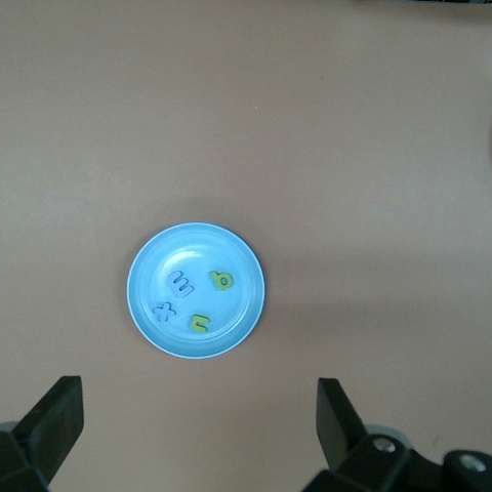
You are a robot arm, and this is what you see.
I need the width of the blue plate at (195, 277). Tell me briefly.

The real-world width of the blue plate at (195, 277) is close to 20.0 centimeters.

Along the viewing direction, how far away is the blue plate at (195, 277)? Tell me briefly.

The distance between the lens and the blue plate at (195, 277) is 59.6 centimeters.

